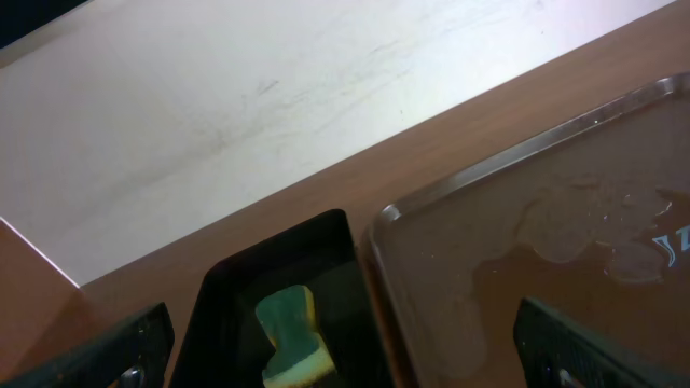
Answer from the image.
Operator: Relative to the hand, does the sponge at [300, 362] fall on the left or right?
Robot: left
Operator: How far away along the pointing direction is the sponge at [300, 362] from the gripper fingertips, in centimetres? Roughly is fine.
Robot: 11 centimetres
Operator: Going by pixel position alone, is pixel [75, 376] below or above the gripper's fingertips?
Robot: below
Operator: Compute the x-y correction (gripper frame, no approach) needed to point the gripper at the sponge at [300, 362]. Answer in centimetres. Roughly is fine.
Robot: left by 3 centimetres, down by 16 centimetres
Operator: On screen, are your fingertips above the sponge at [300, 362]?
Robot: yes
